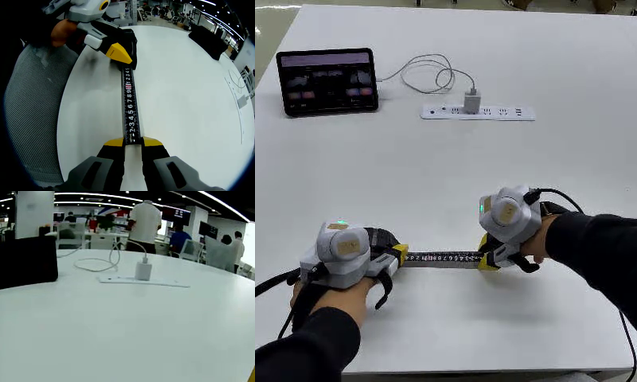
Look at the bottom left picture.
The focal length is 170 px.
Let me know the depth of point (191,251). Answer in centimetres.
287.3
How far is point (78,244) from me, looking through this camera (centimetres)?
287.3
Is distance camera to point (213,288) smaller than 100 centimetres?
yep
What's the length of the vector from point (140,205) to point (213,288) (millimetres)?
2690
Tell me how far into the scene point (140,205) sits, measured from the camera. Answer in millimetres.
2876
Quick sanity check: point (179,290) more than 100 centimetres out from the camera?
nope
